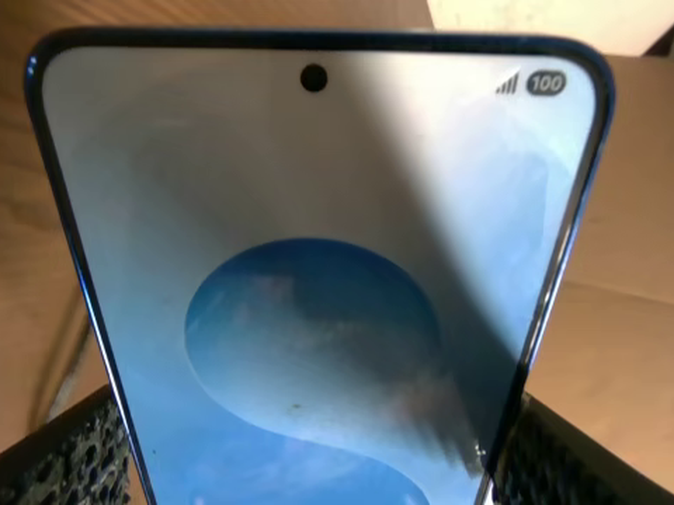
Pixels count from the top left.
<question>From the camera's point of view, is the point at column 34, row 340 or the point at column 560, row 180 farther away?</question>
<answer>Of the point at column 560, row 180 and the point at column 34, row 340, the one farther from the camera is the point at column 34, row 340.</answer>
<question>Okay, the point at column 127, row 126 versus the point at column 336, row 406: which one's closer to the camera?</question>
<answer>Comparing the point at column 127, row 126 with the point at column 336, row 406, the nearer to the camera is the point at column 127, row 126.</answer>
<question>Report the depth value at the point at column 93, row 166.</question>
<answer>The photo places the point at column 93, row 166 at a depth of 2.4 in.</answer>
